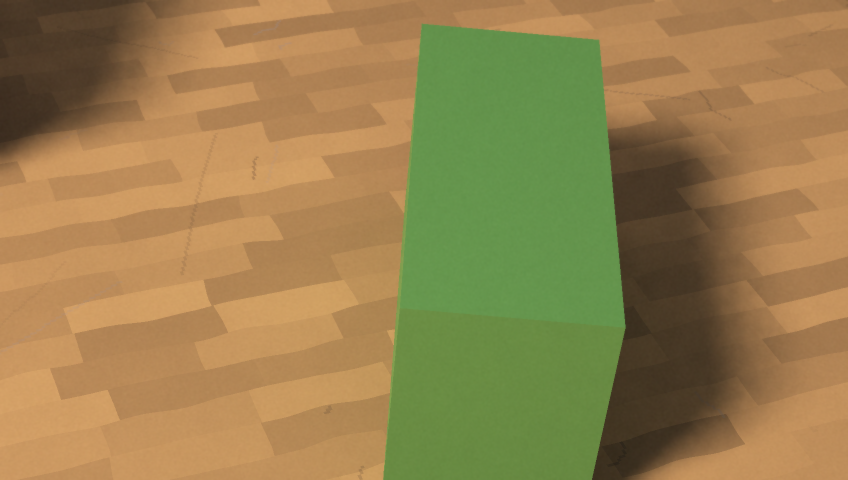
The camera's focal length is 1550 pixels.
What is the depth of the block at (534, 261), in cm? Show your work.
Physical span: about 4.3 cm
Opposite edges: (401, 251), (619, 268)
Span in pixels = sqrt((619 - 401)^2 + (268 - 251)^2) = 219 px
Distance = focal length * physical span / span in pixels = 1550 * 4.3 / 219 = 30.4 cm
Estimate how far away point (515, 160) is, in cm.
32.7
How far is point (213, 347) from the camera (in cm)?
35.3
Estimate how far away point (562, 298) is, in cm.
29.4
